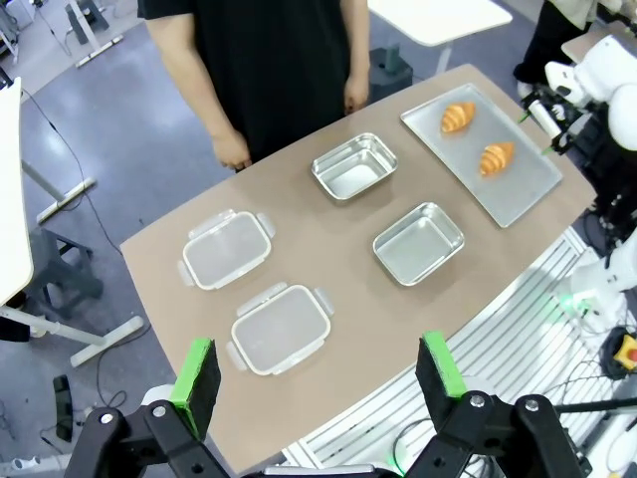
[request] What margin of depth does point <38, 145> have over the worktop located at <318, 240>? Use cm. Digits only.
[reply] 127.6
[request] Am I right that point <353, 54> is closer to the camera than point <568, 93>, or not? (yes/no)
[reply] No.
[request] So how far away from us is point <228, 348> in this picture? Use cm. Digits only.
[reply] 71.4
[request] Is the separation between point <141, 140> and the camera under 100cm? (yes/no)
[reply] No.
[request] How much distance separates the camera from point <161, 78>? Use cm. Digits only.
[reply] 225.6
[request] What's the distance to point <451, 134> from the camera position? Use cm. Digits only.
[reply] 91.3
